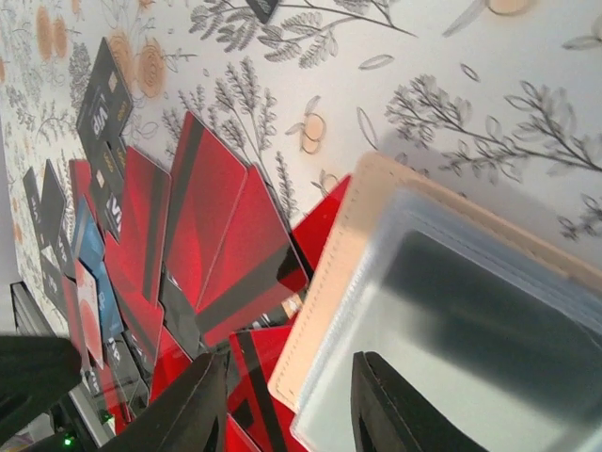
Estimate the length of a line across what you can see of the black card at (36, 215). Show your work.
Physical span ≈ 8.6 cm
Opposite edges: (27, 170), (44, 248)
Span in pixels = sqrt((44 - 27)^2 + (248 - 170)^2) = 80 px
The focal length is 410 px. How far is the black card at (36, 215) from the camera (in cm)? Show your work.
Distance = focal length * physical span / span in pixels = 410 * 8.6 / 80 = 44.1 cm
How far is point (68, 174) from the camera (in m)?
0.34
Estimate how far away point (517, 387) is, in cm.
9.1
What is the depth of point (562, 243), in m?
0.09
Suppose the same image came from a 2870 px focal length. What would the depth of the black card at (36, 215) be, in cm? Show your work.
Distance = focal length * physical span / span in pixels = 2870 * 8.6 / 80 = 308.5 cm
